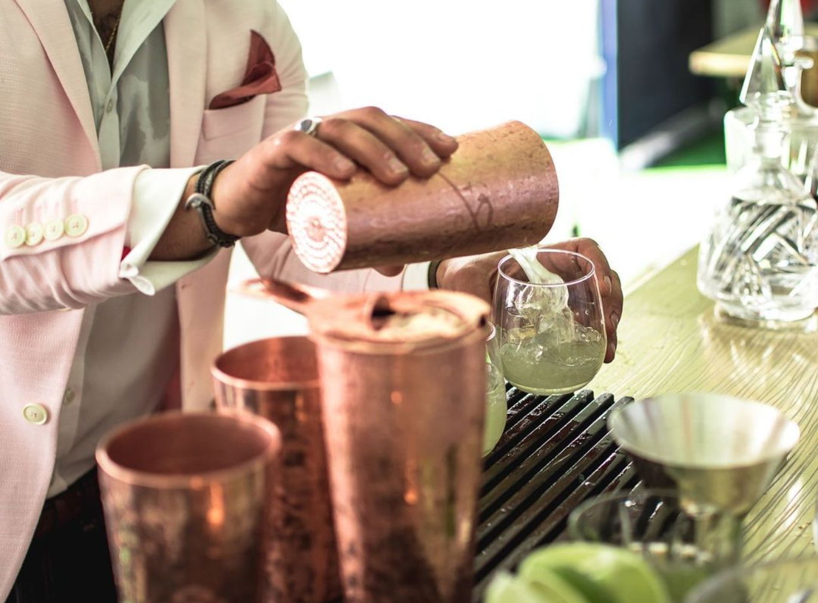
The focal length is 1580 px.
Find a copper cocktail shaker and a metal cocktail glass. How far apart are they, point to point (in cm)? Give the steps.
Copper cocktail shaker: at (431, 208), depth ≈ 92.6 cm
Metal cocktail glass: at (706, 447), depth ≈ 87.4 cm
Difference across the image ≈ 20.3 cm
Depth difference = 92.6 − 87.4 = 5.2 cm
Distance = √(difference across the image² + depth difference²) = √(20.3² + 5.2²) = 21.0 cm
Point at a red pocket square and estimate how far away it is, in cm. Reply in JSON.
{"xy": [253, 76], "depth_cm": 139.1}
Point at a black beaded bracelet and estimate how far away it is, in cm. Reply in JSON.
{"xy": [208, 205], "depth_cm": 102.1}
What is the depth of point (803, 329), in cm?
130.4
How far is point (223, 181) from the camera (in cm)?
101.7
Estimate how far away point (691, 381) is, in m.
1.193
